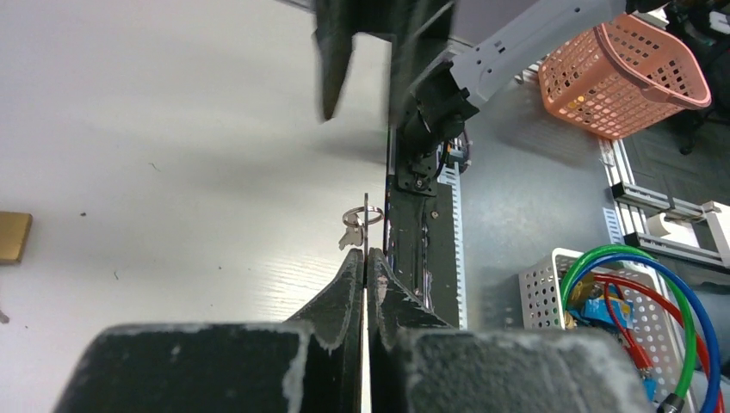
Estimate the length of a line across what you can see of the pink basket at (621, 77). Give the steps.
Physical size ≈ 33.2 cm
Opposite edges: (544, 105), (689, 51)
Apparent size = sqrt((689 - 544)^2 + (105 - 51)^2) = 155 px
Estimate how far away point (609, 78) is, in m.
0.680
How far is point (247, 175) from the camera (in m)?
0.496
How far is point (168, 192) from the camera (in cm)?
45.0
